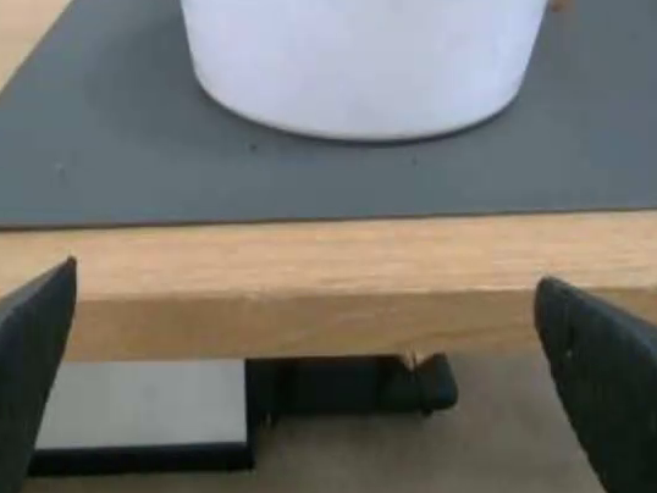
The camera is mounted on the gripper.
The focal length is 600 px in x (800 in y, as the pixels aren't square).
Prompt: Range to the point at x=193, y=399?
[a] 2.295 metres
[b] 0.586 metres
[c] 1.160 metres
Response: c

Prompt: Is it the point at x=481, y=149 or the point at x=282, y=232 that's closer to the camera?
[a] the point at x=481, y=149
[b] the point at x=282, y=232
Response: b

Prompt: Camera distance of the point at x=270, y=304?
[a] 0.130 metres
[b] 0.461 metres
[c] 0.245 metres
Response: c

